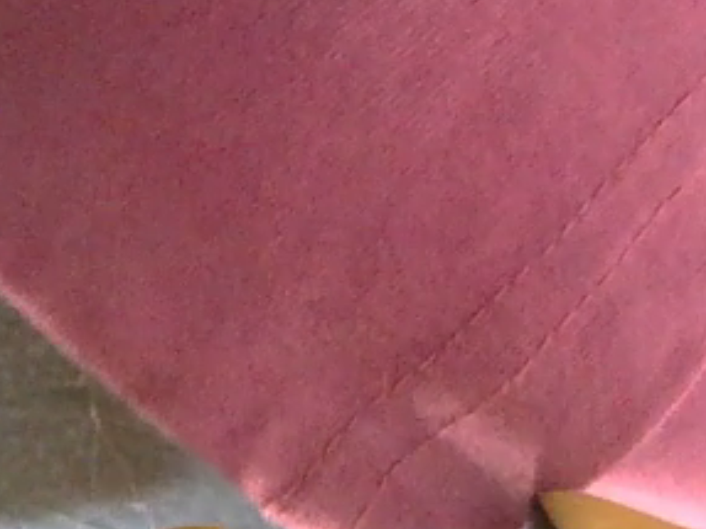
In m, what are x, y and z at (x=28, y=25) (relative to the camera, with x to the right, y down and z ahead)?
(-0.027, -0.020, 0.079)

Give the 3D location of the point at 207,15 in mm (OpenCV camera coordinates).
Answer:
(-12, -21, 82)

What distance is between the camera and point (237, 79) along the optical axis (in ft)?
0.278

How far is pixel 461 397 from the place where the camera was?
9.6 cm

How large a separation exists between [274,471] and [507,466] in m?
0.023

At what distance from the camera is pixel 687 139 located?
9.6cm

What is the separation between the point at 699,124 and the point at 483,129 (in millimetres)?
23

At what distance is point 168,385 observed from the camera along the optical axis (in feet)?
0.309

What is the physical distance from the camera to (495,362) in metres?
0.096

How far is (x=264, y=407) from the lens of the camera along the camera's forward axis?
0.095m

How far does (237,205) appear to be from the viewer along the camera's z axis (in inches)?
3.48

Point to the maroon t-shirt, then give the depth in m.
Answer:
[574,40], 0.091 m

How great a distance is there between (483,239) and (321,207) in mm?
17

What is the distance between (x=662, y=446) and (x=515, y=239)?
0.031 metres

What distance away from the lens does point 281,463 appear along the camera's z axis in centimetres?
9.6
